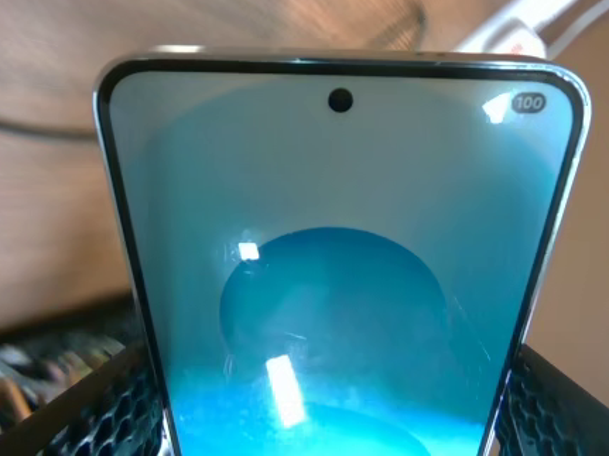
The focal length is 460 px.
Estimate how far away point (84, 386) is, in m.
0.071
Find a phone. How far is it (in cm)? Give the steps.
Position in the image: (339, 181)
Edge pixels: (128, 253), (547, 255)
Apparent span = √((547 − 128)² + (255 − 253)²) = 419 px
Physical span ≈ 7.1 cm
Distance from the camera = focal length × physical span / apparent span = 460 × 7.1 / 419 = 7.8 cm
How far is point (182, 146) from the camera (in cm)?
7.0
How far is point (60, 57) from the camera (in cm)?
17.6
